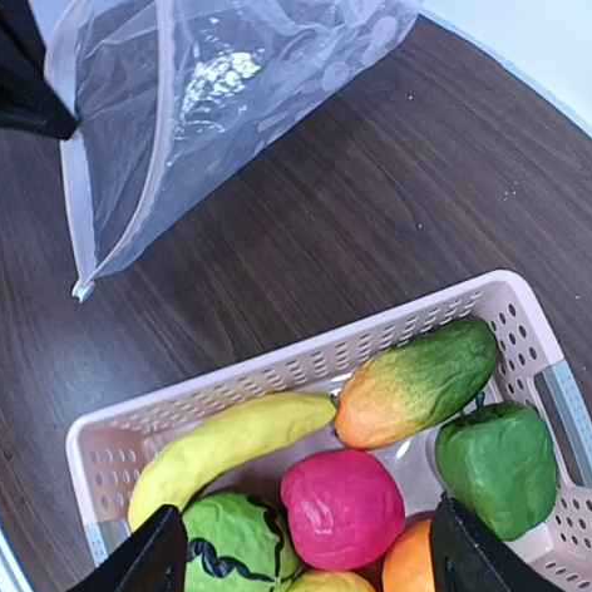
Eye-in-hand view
How far in the gripper's pointing direction does the orange-and-green fruit seen at 410,388 lie beyond the fingertips? Give it in m. 0.138 m ahead.
Would the hand remain short of the bag seen at 178,88 following a 0.068 m forward move along its axis? Return a boolean. True
Can you tell me how I should move the hand, sideways, vertically and forward or back, to get to the basket seen at 577,548? Give it in m. I'd say 0.181 m right, 0.147 m down and 0.061 m forward.
Should the gripper go up or down in the onboard camera view so it's aimed squarely at the bag seen at 178,88? Shift up.
